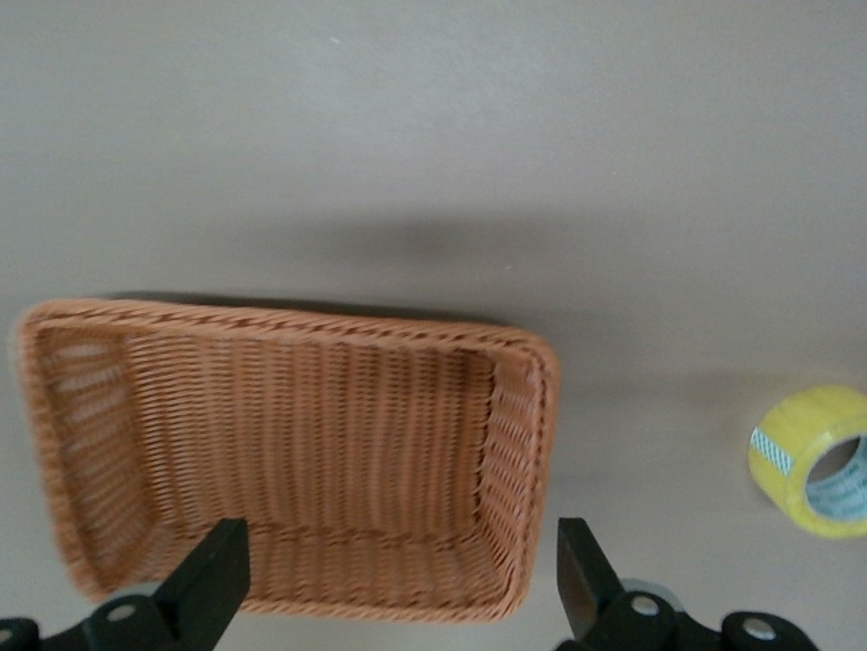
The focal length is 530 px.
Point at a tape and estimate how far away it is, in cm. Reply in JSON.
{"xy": [813, 461], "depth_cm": 38.6}
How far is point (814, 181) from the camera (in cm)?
35.7
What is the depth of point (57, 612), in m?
0.47
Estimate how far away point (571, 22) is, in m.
0.32
